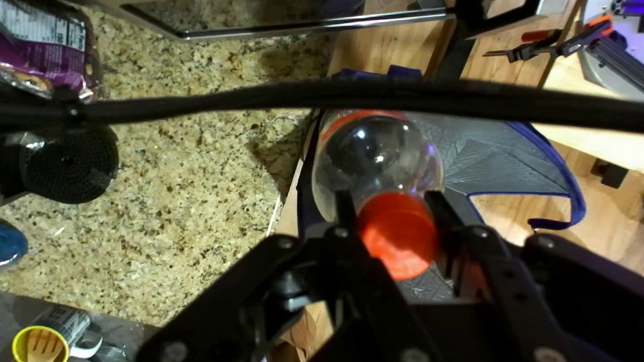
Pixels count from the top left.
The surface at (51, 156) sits 19.8 inches from the camera.
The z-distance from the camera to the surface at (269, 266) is 4.3 inches.
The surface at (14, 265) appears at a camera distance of 22.4 inches.
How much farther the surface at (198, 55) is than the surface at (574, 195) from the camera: 3.5 inches.
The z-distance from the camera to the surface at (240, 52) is 21.5 inches.
